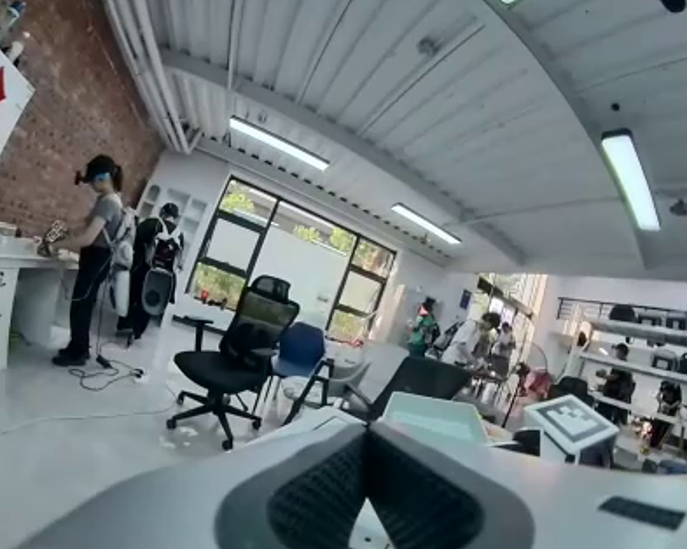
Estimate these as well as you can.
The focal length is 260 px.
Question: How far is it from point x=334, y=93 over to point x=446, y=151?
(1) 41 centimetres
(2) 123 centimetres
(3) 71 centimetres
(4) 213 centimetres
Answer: 2

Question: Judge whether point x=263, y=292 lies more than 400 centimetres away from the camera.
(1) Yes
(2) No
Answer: 2

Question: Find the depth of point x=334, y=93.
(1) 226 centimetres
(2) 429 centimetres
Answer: 1

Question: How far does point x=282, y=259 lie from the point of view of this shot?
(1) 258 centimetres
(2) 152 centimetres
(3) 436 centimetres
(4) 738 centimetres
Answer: 3

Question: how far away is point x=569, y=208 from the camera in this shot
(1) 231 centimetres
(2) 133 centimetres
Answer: 1

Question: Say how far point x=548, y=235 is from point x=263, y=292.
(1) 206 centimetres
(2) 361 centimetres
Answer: 2

